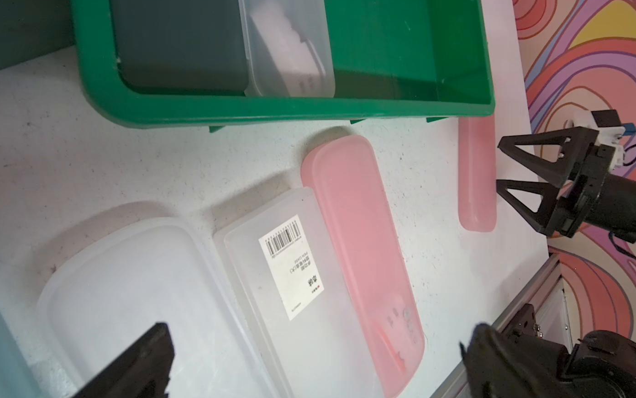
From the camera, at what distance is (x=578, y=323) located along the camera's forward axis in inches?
26.03

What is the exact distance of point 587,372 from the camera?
368mm

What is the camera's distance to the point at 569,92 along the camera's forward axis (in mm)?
581

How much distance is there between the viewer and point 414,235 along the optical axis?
0.336m

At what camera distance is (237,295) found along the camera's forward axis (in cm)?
20.5

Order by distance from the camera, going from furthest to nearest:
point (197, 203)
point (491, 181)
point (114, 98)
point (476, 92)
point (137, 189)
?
point (491, 181), point (476, 92), point (197, 203), point (137, 189), point (114, 98)

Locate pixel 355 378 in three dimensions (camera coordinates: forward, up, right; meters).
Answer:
(0.244, -0.125, 0.028)

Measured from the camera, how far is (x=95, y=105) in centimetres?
11.1

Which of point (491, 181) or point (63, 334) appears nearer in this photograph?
point (63, 334)

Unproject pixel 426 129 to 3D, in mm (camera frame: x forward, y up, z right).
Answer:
(358, 79, 128)

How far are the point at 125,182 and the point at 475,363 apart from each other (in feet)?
0.578

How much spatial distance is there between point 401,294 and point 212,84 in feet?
0.757

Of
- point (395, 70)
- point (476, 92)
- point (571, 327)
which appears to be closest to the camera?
point (395, 70)

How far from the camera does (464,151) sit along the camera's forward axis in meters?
0.411

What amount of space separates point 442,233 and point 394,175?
0.352ft

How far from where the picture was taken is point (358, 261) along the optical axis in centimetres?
25.7

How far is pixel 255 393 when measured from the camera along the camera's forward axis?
20.1 cm

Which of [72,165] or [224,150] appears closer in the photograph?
[72,165]

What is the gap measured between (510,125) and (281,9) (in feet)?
1.582

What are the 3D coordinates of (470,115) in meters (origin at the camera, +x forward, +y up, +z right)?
(0.300, 0.079, 0.152)

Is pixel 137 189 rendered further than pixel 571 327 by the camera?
No

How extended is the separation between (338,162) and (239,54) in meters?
0.109

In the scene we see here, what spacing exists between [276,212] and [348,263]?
8.0cm
